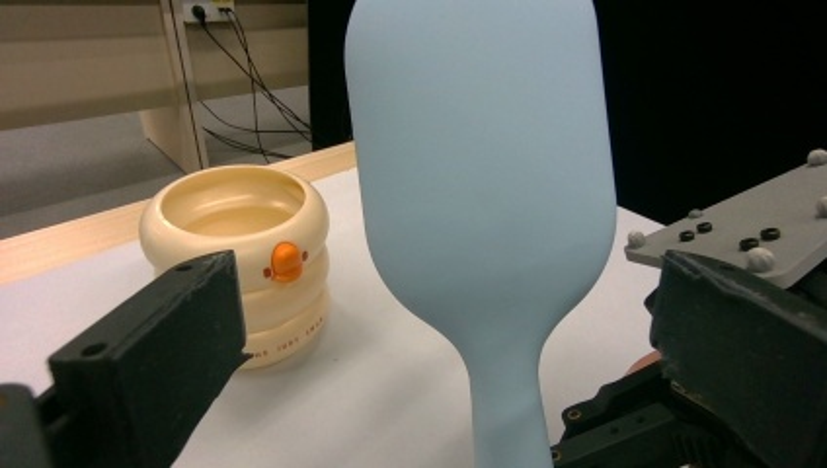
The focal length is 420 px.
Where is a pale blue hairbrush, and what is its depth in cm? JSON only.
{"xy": [482, 195], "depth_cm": 10.9}
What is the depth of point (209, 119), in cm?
218.7
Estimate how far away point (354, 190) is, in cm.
47.4
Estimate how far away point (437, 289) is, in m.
0.12
